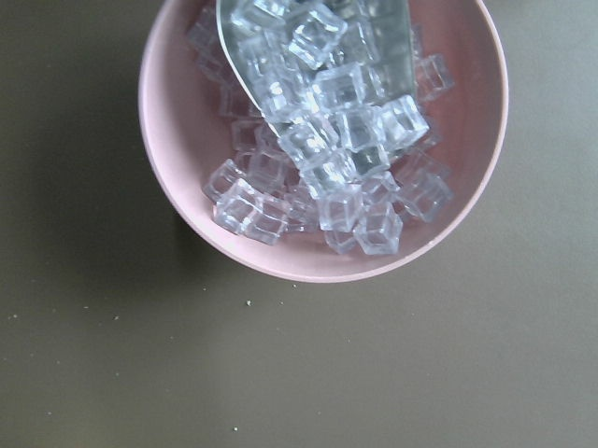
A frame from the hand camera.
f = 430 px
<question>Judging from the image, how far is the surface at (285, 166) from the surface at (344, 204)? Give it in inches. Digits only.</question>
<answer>1.8</answer>
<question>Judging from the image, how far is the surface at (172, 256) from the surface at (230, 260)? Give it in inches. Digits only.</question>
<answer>1.7</answer>
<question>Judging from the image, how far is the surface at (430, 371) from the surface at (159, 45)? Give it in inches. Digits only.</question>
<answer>11.9</answer>
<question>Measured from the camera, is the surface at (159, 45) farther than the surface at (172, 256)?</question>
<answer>No.</answer>
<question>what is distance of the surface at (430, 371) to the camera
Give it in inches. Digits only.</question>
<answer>13.7</answer>
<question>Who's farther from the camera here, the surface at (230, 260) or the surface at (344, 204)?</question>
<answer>surface at (230, 260)</answer>
